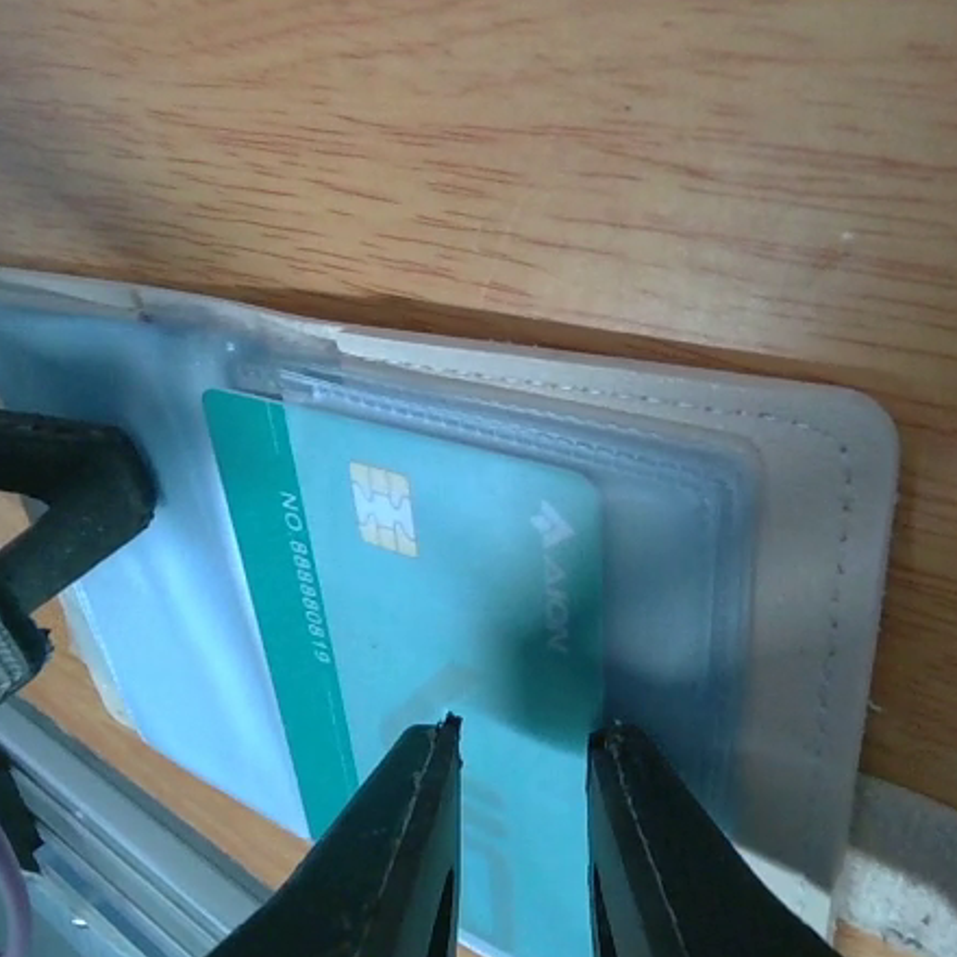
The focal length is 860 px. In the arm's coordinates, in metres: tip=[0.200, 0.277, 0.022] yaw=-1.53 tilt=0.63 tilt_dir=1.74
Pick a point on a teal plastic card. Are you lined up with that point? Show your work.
Teal plastic card: at (425, 568)
Where the gripper would land if lowered vertically: (551, 737)
Offset right in the image ≈ -0.017 m
Offset up in the image ≈ 0.018 m
Image right, in the arm's axes = (cos(yaw), sin(yaw)) = (cos(-1.53), sin(-1.53)) = (0.041, -0.999)
Image up, in the arm's axes = (-sin(yaw), cos(yaw)) = (0.999, 0.041)
Move = offset right × image right + offset up × image up = -0.017 × (0.041, -0.999) + 0.018 × (0.999, 0.041) = (0.017, 0.018) m
Target = tip + move = (0.200, 0.277) + (0.017, 0.018) = (0.217, 0.295) m
Length of the move = √(0.017² + 0.018²) = 0.025 m
Lined up (within 0.02 m)? 0.025 ≥ 0.02, so no
